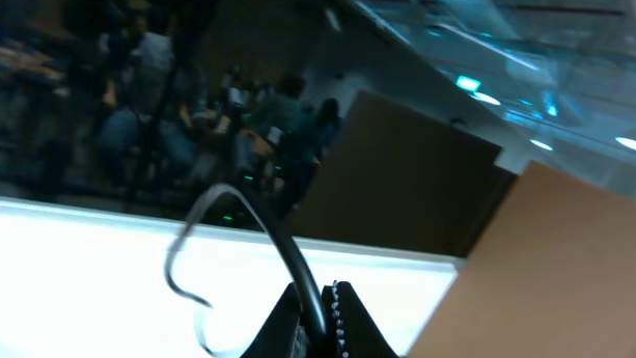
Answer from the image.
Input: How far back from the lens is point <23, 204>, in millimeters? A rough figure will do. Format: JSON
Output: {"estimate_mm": 414}
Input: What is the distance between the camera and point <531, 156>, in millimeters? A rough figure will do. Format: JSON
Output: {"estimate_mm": 1056}
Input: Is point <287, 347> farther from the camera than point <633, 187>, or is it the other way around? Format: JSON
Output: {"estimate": "point <633, 187>"}
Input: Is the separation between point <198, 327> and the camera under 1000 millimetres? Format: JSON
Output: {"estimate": true}
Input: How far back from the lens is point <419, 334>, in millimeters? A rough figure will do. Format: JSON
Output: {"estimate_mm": 1134}
